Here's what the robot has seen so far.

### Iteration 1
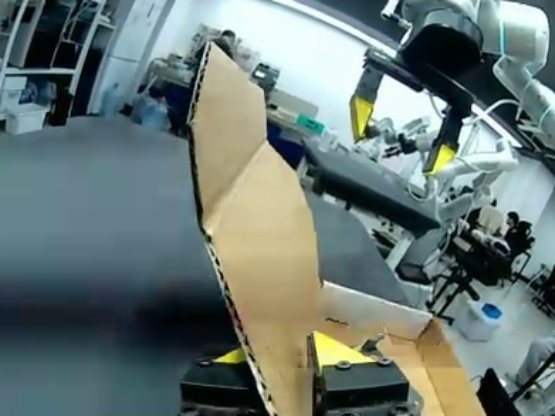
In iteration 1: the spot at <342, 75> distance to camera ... 445 cm.
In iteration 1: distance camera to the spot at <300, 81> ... 452 cm.

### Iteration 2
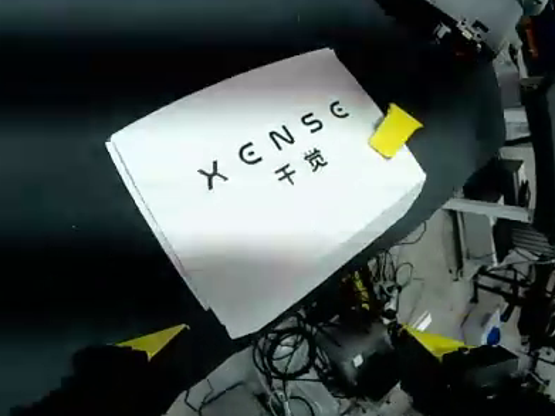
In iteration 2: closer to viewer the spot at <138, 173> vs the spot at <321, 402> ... The spot at <138, 173>.
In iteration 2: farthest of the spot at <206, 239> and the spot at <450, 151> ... The spot at <450, 151>.
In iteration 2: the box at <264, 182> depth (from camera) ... 18 cm.
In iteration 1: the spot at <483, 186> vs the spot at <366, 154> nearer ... The spot at <483, 186>.
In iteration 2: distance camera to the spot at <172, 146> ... 17 cm.
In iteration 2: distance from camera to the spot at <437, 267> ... 168 cm.
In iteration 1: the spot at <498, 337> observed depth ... 221 cm.
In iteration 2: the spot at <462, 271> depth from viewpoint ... 178 cm.
